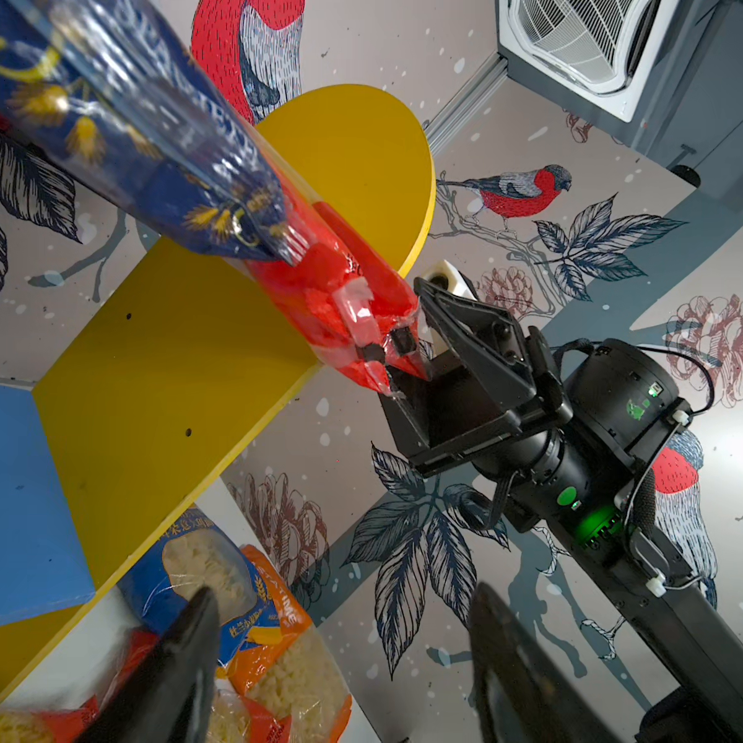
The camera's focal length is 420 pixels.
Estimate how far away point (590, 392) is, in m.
0.29
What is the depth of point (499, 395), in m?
0.22
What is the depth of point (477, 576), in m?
0.71
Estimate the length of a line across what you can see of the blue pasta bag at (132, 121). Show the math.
Actual size ≈ 3.2 cm
Opposite edges: (80, 179), (191, 57)
Size in pixels = √((191 − 80)² + (179 − 57)²) = 165 px
